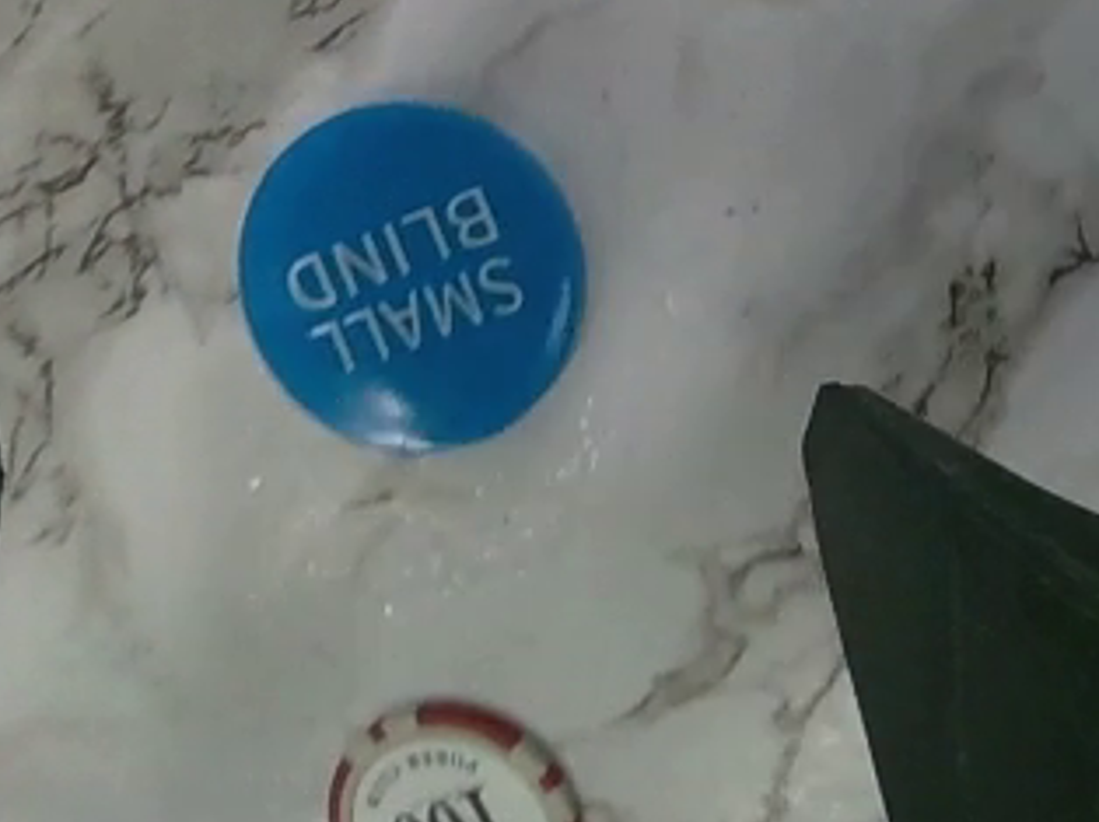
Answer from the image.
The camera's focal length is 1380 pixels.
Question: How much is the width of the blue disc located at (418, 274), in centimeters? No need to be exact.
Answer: about 5 cm

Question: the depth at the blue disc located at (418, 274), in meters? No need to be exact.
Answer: about 0.19 m

